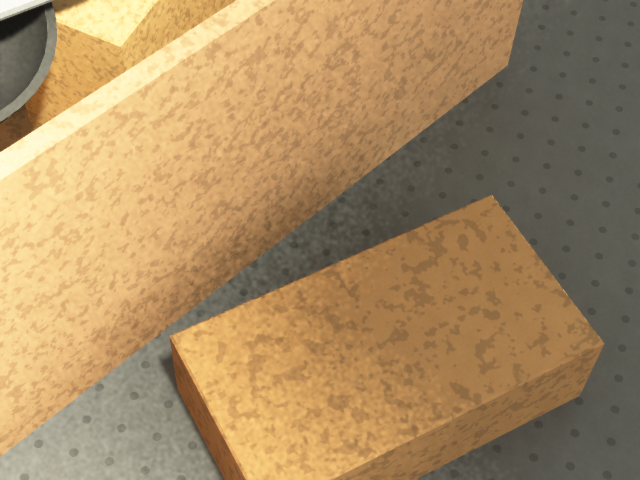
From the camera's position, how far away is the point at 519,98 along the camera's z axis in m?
0.462

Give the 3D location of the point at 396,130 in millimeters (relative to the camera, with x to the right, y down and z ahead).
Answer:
(28, -40, 434)

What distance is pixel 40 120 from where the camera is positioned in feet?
1.431

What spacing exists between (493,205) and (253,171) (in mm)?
80

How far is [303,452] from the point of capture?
0.336 metres

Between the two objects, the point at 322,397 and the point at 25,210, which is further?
the point at 322,397

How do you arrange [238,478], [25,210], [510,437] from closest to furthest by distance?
[25,210] < [238,478] < [510,437]

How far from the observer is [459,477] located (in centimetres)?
37.3

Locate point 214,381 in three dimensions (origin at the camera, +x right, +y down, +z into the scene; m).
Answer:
(-0.031, 0.042, 0.348)

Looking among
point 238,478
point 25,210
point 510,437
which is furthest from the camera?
point 510,437

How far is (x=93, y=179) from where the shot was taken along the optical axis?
1.025 feet

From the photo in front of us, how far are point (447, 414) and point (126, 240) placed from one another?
107mm

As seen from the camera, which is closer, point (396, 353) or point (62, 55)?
point (396, 353)

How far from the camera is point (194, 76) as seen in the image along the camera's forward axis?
0.316 m

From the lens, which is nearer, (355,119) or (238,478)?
(238,478)

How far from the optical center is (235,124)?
348 millimetres

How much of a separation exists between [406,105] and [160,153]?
0.126 m

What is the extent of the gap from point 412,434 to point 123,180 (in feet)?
0.360

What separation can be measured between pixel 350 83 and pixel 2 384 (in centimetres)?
14.4

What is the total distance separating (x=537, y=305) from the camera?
0.366 meters

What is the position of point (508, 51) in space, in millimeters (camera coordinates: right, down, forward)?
(74, -74, 463)

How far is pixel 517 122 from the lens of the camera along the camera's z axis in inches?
17.93

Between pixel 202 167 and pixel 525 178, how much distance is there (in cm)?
14.4
